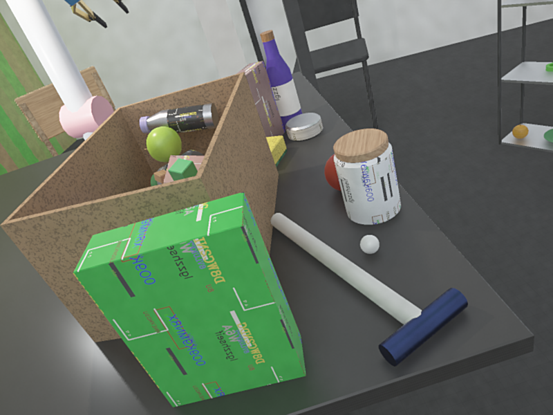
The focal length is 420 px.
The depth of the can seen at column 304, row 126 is 95.3 cm.
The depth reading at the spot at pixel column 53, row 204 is 58.5 cm.
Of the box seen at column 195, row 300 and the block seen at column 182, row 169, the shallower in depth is the box.
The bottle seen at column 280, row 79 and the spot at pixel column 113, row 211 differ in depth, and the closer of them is the spot at pixel column 113, row 211.
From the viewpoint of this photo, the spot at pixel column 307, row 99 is 119.4 cm away.
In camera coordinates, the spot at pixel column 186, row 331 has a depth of 42.1 cm.
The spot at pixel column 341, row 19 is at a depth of 258.1 cm.
